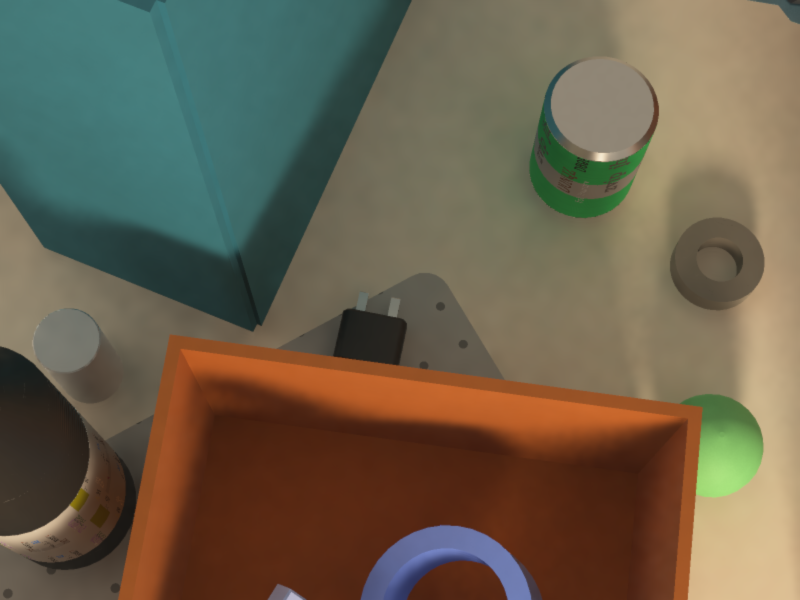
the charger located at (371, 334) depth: 960 millimeters.
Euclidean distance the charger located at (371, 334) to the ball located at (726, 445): 242 millimeters.
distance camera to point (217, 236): 805 millimeters.
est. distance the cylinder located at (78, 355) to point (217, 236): 150 millimeters.
